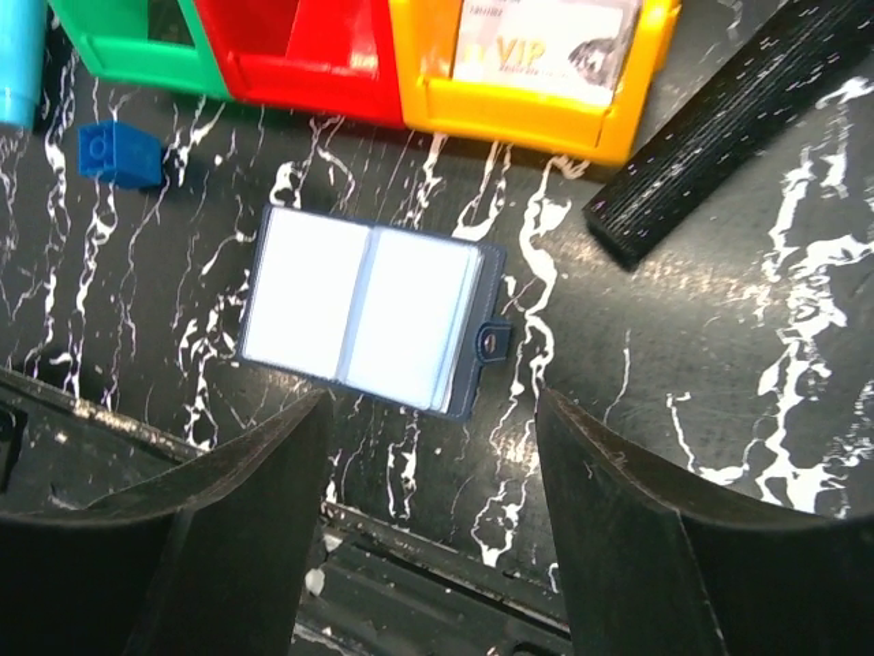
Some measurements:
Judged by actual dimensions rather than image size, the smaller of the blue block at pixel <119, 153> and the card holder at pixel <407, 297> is the blue block.
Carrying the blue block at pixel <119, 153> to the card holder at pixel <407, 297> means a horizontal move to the right in the frame.
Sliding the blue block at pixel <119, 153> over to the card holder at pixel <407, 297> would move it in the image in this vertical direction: down.
